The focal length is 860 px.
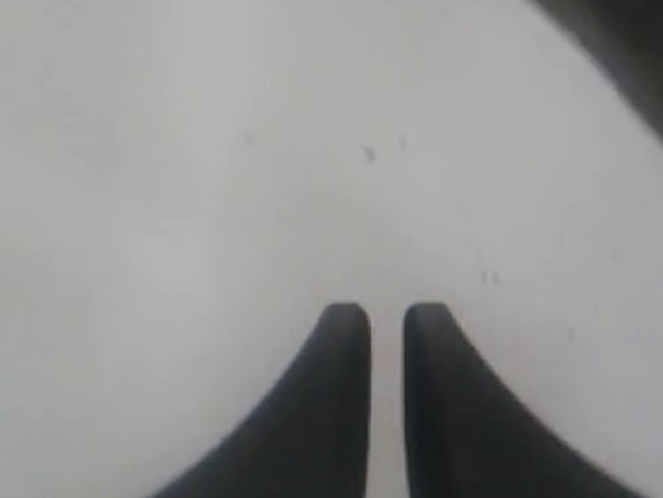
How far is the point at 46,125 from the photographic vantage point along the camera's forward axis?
1.935ft

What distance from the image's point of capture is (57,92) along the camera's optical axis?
0.582 meters

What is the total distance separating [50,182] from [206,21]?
0.499 feet

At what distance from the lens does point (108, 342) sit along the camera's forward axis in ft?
2.042

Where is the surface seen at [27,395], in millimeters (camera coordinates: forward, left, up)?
(631, 208, -99)

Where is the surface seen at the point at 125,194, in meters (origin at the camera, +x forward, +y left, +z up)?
(0.599, 0.139, 0.038)

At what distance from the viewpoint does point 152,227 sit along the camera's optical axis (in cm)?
60.3

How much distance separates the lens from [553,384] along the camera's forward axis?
1.957 feet

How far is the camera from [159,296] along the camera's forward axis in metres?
0.612

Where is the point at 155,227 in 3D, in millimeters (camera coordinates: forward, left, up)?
(602, 119, 15)

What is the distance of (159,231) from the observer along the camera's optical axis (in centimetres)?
60.2

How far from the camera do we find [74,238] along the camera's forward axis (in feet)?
1.989

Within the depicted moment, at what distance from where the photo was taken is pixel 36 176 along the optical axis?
597 millimetres
